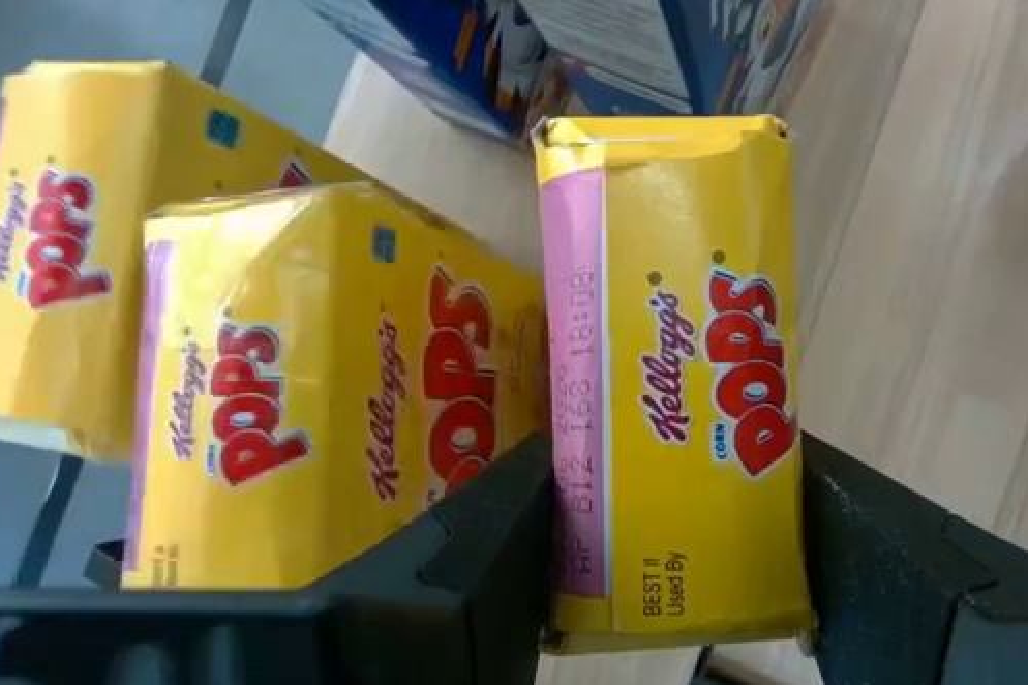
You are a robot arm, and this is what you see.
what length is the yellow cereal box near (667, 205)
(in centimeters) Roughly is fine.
7 cm
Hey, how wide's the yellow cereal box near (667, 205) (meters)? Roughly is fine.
0.03 m
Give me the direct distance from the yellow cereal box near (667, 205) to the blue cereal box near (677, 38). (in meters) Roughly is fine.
0.05 m
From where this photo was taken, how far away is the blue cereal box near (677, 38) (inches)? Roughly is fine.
5 in
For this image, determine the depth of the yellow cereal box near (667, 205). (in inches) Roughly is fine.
3 in
